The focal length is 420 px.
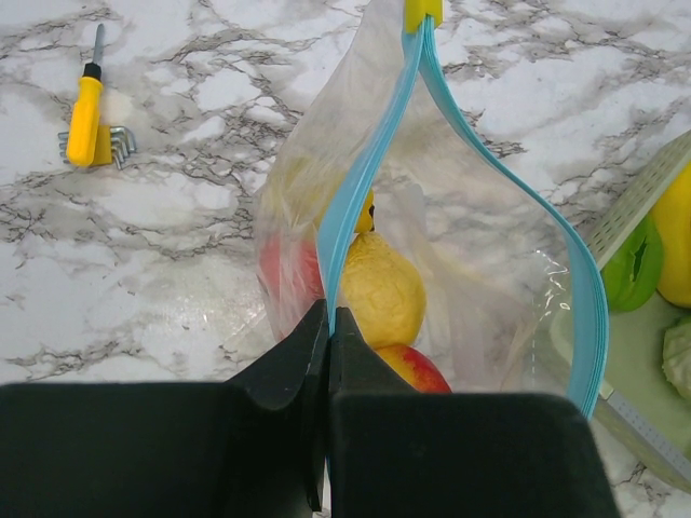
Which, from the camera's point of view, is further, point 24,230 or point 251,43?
point 251,43

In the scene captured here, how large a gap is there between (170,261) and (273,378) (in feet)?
1.01

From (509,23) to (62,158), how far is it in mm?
453

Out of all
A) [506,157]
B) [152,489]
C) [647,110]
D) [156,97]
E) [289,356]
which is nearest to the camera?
[152,489]

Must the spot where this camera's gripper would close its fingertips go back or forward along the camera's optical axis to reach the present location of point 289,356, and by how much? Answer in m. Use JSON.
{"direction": "back", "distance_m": 0.055}

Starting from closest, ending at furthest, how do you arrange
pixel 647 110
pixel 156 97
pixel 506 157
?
pixel 156 97, pixel 506 157, pixel 647 110

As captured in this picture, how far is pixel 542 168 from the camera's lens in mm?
413

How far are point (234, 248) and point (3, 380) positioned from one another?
0.672 feet

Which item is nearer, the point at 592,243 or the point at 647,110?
the point at 592,243

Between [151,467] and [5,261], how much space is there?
0.41 m

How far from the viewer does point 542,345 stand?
1.228 ft

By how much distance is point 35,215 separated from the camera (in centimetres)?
35.2

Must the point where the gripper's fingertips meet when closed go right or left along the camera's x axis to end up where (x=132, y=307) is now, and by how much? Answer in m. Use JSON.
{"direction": "left", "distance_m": 0.173}

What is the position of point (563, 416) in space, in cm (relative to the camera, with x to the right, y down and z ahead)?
(1.6, 1.1, 3.1)

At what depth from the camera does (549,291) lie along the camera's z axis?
388 mm

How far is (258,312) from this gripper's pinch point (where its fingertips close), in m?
0.22

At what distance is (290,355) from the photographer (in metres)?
0.10

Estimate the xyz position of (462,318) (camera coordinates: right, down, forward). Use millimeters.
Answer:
(102, 49, 378)

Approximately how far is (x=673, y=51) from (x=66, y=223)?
0.63 meters

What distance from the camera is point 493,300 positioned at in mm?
384

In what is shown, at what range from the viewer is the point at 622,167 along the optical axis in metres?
0.42

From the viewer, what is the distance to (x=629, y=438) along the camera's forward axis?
1.141 feet

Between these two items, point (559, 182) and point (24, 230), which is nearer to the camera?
point (24, 230)

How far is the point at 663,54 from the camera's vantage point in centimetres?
45.4

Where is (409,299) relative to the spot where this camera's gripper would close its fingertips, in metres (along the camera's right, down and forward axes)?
(0.047, 0.004, 0.128)

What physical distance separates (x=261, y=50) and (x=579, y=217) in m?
0.35

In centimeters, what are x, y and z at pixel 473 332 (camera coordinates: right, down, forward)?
(11.2, 6.1, 37.7)
